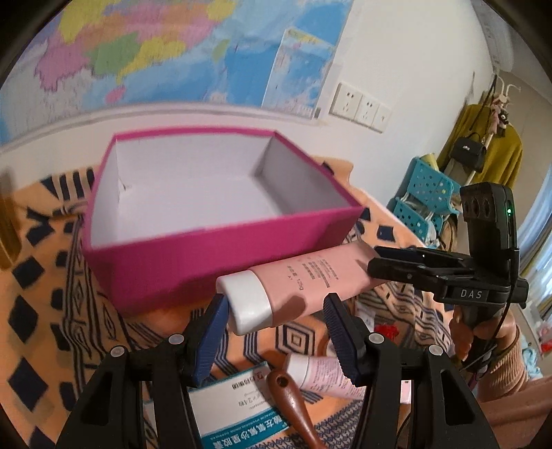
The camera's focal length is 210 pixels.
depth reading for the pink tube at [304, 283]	14.0 centimetres
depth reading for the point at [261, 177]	42.7 centimetres
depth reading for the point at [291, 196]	36.3 centimetres
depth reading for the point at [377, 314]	26.2 centimetres
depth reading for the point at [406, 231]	45.4 centimetres
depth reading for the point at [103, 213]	16.7 centimetres
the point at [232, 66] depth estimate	26.7 centimetres
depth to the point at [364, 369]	6.2 centimetres
